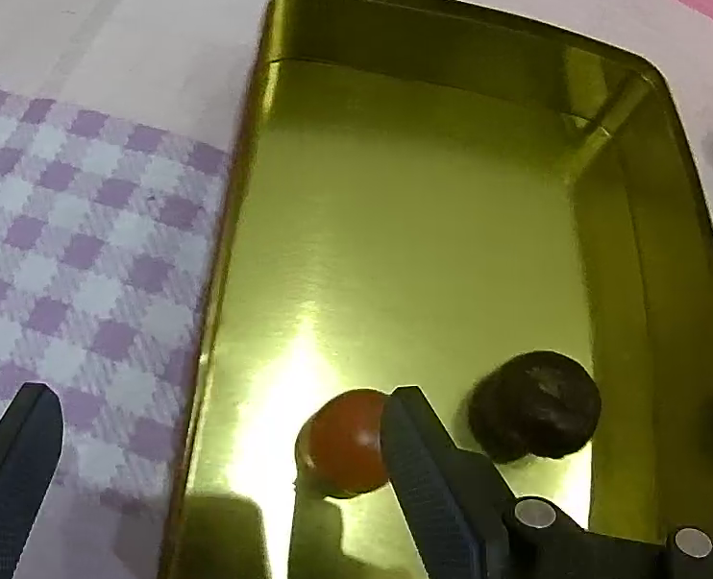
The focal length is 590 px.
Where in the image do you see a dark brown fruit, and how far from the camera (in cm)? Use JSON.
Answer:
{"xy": [538, 404], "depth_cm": 17.7}

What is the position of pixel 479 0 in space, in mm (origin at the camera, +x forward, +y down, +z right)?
(291, -153, 74)

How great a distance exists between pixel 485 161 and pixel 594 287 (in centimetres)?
6.9

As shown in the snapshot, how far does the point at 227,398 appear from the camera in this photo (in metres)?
0.182

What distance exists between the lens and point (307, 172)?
220mm

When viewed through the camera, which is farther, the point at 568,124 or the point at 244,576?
the point at 568,124

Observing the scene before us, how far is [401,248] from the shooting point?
21.7 cm

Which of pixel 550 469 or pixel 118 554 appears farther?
pixel 550 469

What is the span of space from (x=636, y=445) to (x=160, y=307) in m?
0.186

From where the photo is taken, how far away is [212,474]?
0.564ft

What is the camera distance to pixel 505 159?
0.244 metres

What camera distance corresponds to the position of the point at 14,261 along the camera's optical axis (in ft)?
0.602

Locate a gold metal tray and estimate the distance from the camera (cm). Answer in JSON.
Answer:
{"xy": [687, 184], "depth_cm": 20.8}

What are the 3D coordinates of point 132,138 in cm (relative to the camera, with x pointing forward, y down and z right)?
(21.1, -5.8, -8.6)

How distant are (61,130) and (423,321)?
158 millimetres

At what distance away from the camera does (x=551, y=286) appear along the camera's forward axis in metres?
0.225

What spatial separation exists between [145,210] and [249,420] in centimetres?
8.4

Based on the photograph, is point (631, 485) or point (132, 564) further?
point (631, 485)

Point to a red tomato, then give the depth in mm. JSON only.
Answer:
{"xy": [345, 436], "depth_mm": 162}

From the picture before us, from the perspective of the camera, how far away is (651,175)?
0.765ft
